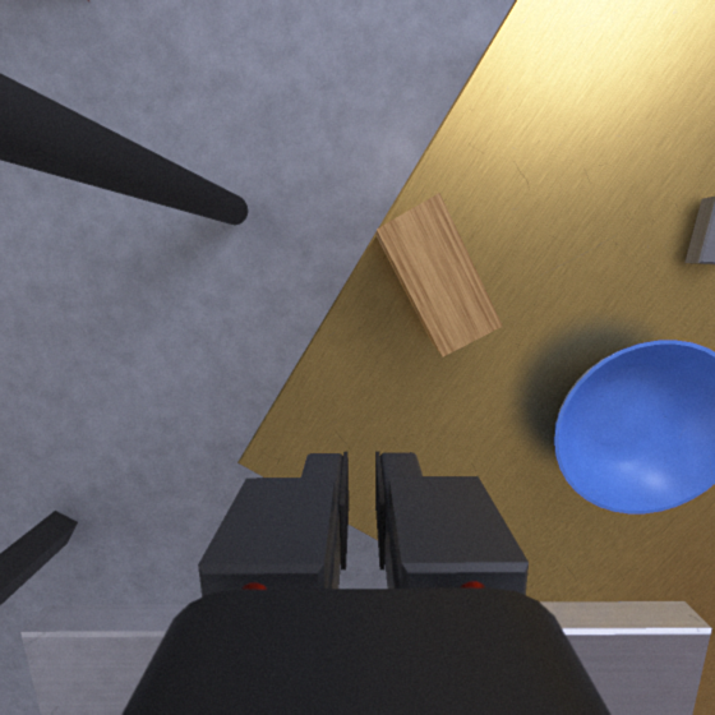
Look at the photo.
To center the block @ (438,276) on the tool axis, the gripper moves 5.5 centimetres to the right and 6.2 centimetres up.
The hand-frame displacement from the fingertips to point (660,314) is 25.4 centimetres to the right, 3.1 centimetres up and 21.3 centimetres forward.
The Euclidean distance from the gripper fingertips to point (573,511) is 34.2 centimetres.
Measured from the fingertips in the gripper frame, point (691,98) lies 24.6 centimetres to the right, 19.2 centimetres up and 20.8 centimetres forward.
